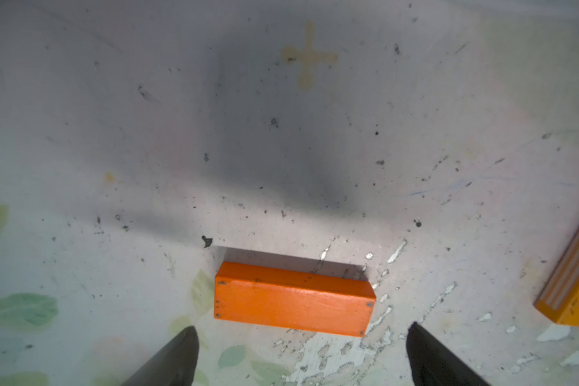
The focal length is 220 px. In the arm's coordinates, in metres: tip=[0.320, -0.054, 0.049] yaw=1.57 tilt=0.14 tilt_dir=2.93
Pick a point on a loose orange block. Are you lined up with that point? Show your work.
Loose orange block: at (294, 299)
Where the gripper would land: (300, 289)
Error right in the picture ≈ -0.004 m
Error up in the picture ≈ -0.006 m
Picture right, in the arm's axes = (cos(yaw), sin(yaw)) = (cos(1.57), sin(1.57)) = (0.001, 1.000)
Picture up, in the arm's axes = (-sin(yaw), cos(yaw)) = (-1.000, 0.001)
Move = error right * picture right + error up * picture up = -0.004 * (0.001, 1.000) + (-0.006) * (-1.000, 0.001) = (0.006, -0.004) m
Goal = tip + move = (0.320, -0.054) + (0.006, -0.004) = (0.326, -0.058) m
Length of the move = sqrt(0.006^2 + (-0.004)^2) = 0.007 m
Lined up (within 0.02 m)? 0.007 < 0.02, so yes
